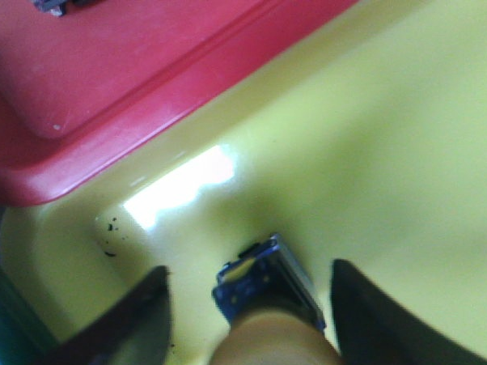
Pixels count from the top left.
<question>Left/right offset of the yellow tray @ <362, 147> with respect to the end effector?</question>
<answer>right 46 millimetres</answer>
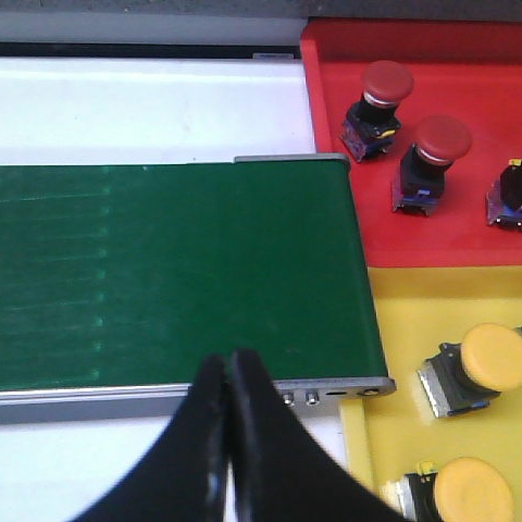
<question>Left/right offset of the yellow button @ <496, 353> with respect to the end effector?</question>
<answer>right 142 millimetres</answer>
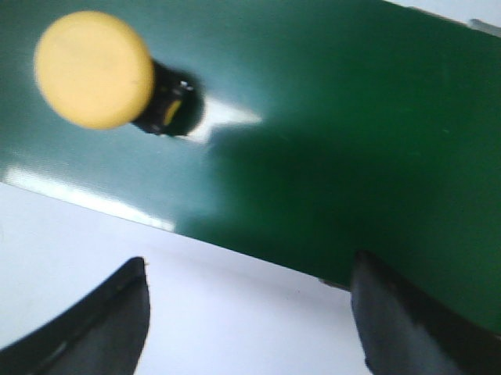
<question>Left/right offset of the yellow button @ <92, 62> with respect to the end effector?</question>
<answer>left 59 millimetres</answer>
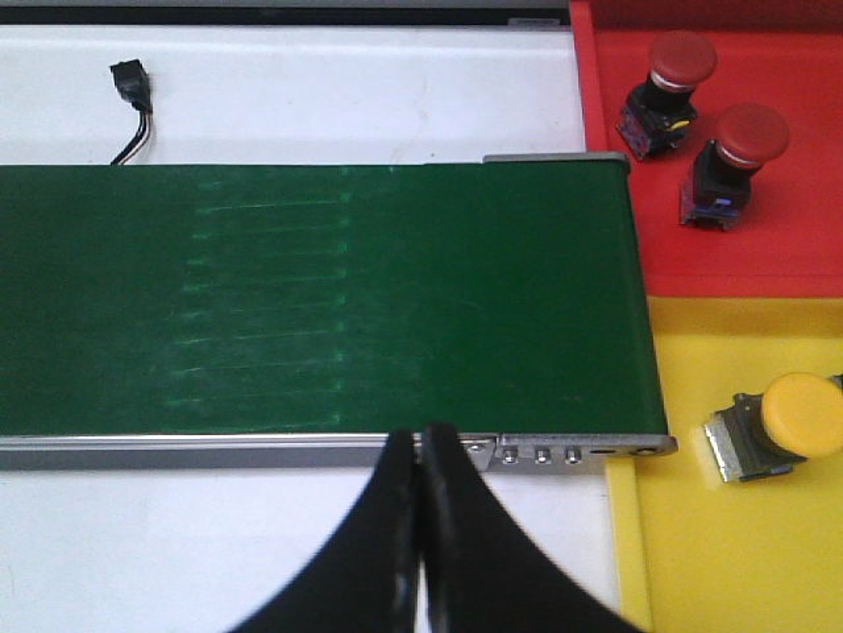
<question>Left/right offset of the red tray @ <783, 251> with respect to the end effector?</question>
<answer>right 220 millimetres</answer>
